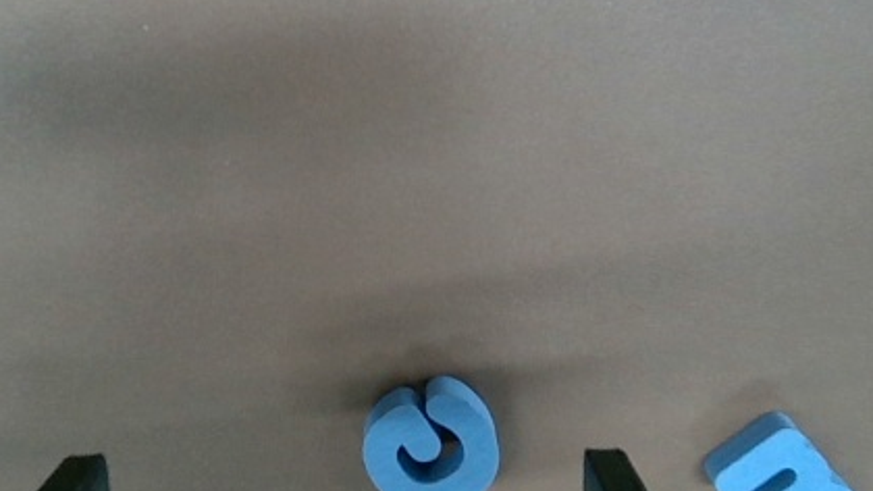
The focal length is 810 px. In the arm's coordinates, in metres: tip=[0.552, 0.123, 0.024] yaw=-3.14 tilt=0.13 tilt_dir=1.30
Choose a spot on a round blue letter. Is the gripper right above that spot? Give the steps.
Round blue letter: pixel (433, 446)
Where the gripper would land: (358, 388)
Gap right in the image ≈ 0.018 m
Gap up in the image ≈ -0.011 m
Image right, in the arm's axes = (cos(yaw), sin(yaw)) = (cos(-3.14), sin(-3.14)) = (-1.000, -0.002)
Image up, in the arm's axes = (-sin(yaw), cos(yaw)) = (0.002, -1.000)
Move = gap right × image right + gap up × image up = 0.018 × (-1.000, -0.002) + (-0.011) × (0.002, -1.000) = (-0.018, 0.011) m
Target = tip + move = (0.552, 0.123) + (-0.018, 0.011) = (0.534, 0.134) m
Distance to move = √((-0.018)² + 0.011²) = 0.021 m
Lined up (within 0.02 m)? 0.021 ≥ 0.02, so no
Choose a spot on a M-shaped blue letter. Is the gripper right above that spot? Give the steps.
M-shaped blue letter: pixel (786, 489)
Where the gripper would land: (358, 388)
Gap right in the image ≈ 0.103 m
Gap up in the image ≈ -0.023 m
Image right, in the arm's axes = (cos(yaw), sin(yaw)) = (cos(-3.14), sin(-3.14)) = (-1.000, -0.002)
Image up, in the arm's axes = (-sin(yaw), cos(yaw)) = (0.002, -1.000)
Move = gap right × image right + gap up × image up = 0.103 × (-1.000, -0.002) + (-0.023) × (0.002, -1.000) = (-0.103, 0.023) m
Target = tip + move = (0.552, 0.123) + (-0.103, 0.023) = (0.449, 0.146) m
Distance to move = √((-0.103)² + 0.023²) = 0.106 m
Lined up (within 0.02 m)? 0.106 ≥ 0.02, so no
